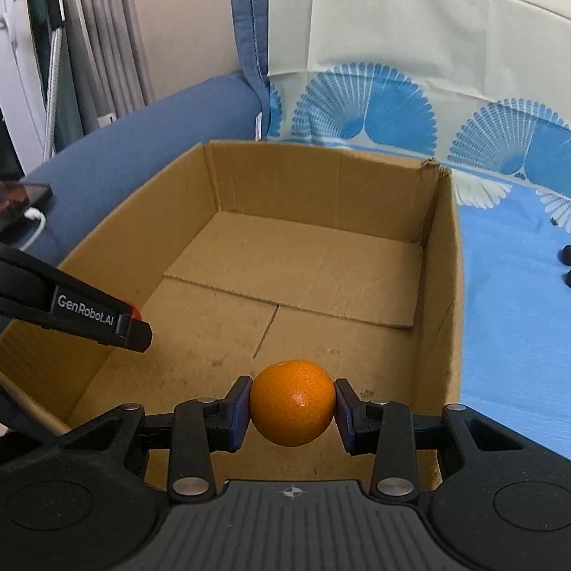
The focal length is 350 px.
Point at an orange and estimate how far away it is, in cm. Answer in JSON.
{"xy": [293, 395], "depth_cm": 12.0}
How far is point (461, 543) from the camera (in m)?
0.039
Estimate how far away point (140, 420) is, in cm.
8.3
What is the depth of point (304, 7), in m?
0.450
